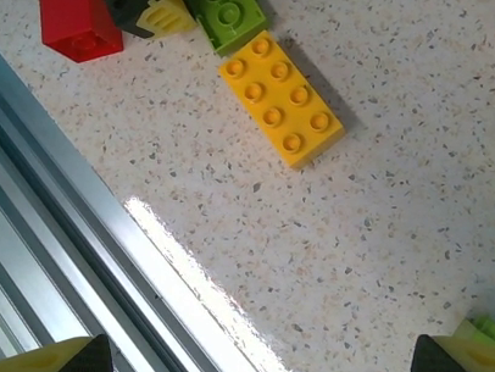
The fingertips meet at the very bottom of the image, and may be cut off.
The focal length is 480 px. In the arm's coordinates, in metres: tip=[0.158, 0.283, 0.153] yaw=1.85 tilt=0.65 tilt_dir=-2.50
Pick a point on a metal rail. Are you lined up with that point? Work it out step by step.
Metal rail: pixel (46, 239)
Going straight down, the gripper lands at: (337, 296)
Gap right in the picture ≈ -0.169 m
Gap up in the picture ≈ 0.030 m
Picture right, in the arm's axes = (cos(yaw), sin(yaw)) = (cos(1.85), sin(1.85)) = (-0.276, 0.961)
Picture up, in the arm's axes = (-sin(yaw), cos(yaw)) = (-0.961, -0.276)
Move = gap right × picture right + gap up × picture up = -0.169 × (-0.276, 0.961) + 0.030 × (-0.961, -0.276) = (0.018, -0.171) m
Goal = tip + move = (0.158, 0.283) + (0.018, -0.171) = (0.176, 0.112) m
Length of the move = √(0.018² + (-0.171)²) = 0.172 m
Lined up (within 0.02 m)? 0.172 ≥ 0.02, so no
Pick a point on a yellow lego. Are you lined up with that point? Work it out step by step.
Yellow lego: pixel (283, 96)
Going straight down, the gripper lands at: (337, 296)
Gap right in the picture ≈ -0.021 m
Gap up in the picture ≈ 0.094 m
Picture right, in the arm's axes = (cos(yaw), sin(yaw)) = (cos(1.85), sin(1.85)) = (-0.276, 0.961)
Picture up, in the arm's axes = (-sin(yaw), cos(yaw)) = (-0.961, -0.276)
Move = gap right × picture right + gap up × picture up = -0.021 × (-0.276, 0.961) + 0.094 × (-0.961, -0.276) = (-0.085, -0.046) m
Goal = tip + move = (0.158, 0.283) + (-0.085, -0.046) = (0.073, 0.237) m
Length of the move = √((-0.085)² + (-0.046)²) = 0.097 m
Lined up (within 0.02 m)? 0.097 ≥ 0.02, so no
